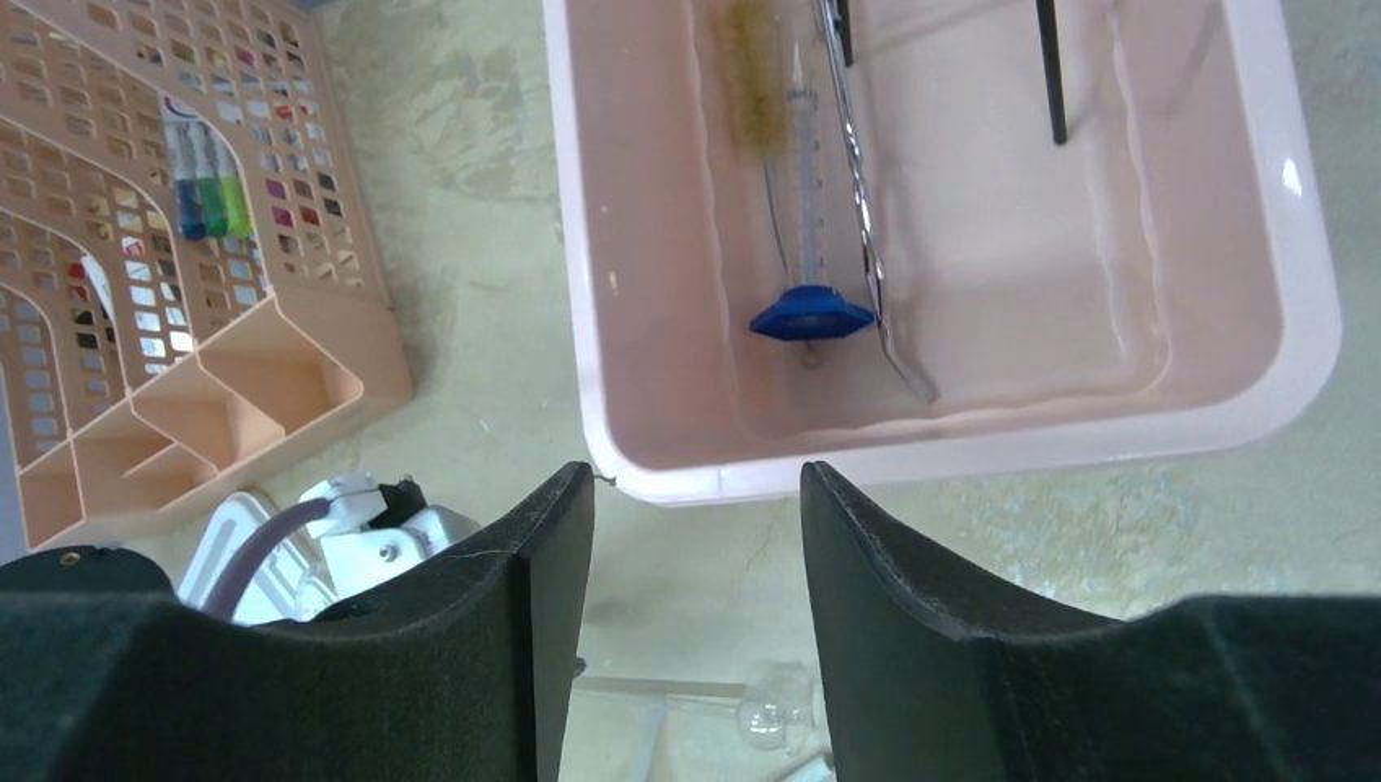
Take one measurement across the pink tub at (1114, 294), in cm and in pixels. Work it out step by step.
True size ≈ 21.2 cm
Edge pixels: (568, 257), (1314, 191)
Size in pixels = √((1314 - 568)² + (257 - 191)²) = 749 px
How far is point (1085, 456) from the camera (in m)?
0.18
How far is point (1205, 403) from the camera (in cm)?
17.5
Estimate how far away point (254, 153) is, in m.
0.44
